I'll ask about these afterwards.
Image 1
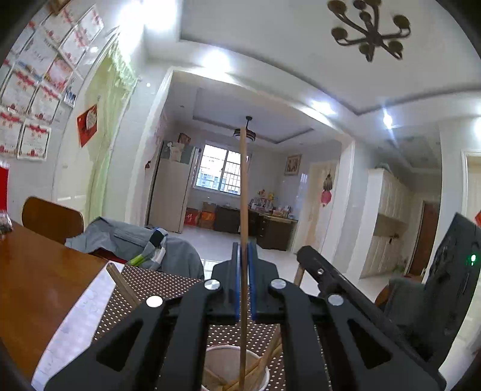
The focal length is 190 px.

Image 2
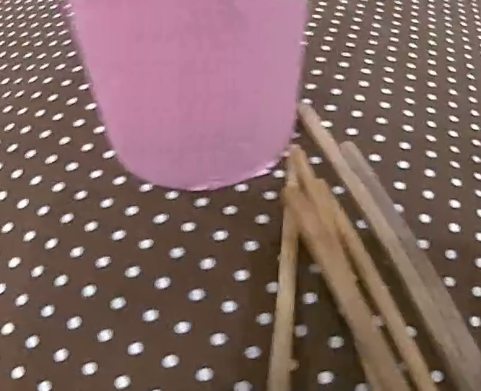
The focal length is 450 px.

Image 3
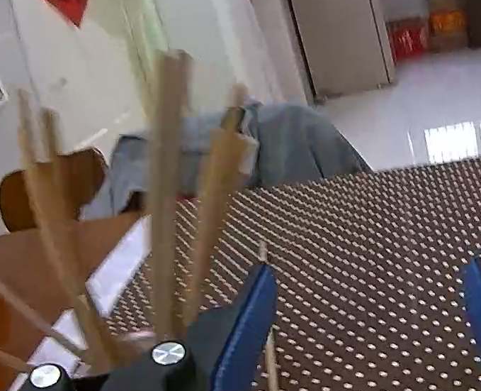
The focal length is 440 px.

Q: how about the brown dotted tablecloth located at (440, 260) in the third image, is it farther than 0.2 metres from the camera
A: Yes.
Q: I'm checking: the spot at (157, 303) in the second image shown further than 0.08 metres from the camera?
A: Yes.
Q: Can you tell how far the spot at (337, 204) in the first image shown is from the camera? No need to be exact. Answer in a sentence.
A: Relative to the camera, the spot at (337, 204) in the first image shown sits at a depth of 2.8 metres.
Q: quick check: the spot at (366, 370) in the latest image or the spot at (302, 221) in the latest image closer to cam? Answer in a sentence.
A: Of the spot at (366, 370) in the latest image and the spot at (302, 221) in the latest image, the shallower in depth is the spot at (366, 370) in the latest image.
